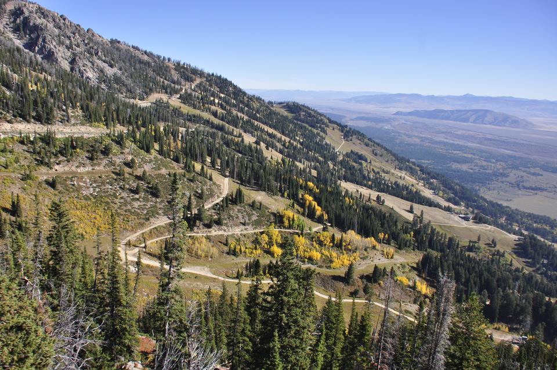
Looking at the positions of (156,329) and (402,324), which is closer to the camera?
(156,329)

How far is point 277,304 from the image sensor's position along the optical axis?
29.7 metres

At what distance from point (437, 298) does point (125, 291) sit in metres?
39.5

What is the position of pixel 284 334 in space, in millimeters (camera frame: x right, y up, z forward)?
(547, -14857, 29672)

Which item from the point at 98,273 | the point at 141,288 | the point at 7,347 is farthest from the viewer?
the point at 141,288

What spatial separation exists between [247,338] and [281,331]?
730 inches

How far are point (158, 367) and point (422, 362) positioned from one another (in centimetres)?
3411

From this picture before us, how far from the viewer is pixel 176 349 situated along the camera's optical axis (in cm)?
2588

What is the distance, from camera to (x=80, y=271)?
49.7 m

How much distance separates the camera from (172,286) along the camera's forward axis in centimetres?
2658

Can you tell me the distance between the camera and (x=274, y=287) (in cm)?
3011

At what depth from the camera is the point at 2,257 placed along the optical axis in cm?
3803

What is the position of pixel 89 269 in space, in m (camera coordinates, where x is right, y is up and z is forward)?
(-33.22, -14.80, 52.59)

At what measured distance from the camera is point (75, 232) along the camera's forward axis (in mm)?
54219

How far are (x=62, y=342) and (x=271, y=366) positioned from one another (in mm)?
17587

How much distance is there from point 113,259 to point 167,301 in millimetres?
17021

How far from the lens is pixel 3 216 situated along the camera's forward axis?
67438 millimetres

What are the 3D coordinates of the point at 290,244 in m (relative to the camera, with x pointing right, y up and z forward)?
(1.21, -6.04, 30.53)

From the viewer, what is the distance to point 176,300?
87.9 feet

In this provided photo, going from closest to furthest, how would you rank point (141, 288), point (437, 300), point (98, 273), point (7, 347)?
1. point (7, 347)
2. point (437, 300)
3. point (98, 273)
4. point (141, 288)

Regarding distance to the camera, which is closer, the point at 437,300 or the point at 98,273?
the point at 437,300

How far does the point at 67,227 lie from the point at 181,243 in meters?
34.3

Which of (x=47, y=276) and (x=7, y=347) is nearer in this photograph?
(x=7, y=347)
